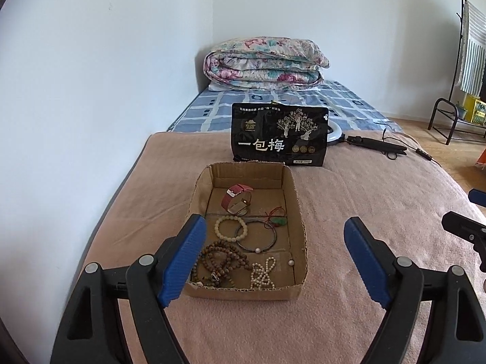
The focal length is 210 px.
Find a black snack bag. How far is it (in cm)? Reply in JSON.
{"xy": [281, 134], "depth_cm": 50.9}
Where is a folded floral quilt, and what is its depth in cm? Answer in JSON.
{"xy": [265, 62], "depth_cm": 112.8}
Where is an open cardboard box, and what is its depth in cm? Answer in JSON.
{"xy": [244, 292], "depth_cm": 21.0}
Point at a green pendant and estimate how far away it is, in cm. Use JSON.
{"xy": [277, 220], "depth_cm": 37.6}
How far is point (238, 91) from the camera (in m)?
1.18
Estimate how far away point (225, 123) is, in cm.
76.3
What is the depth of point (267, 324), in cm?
22.0
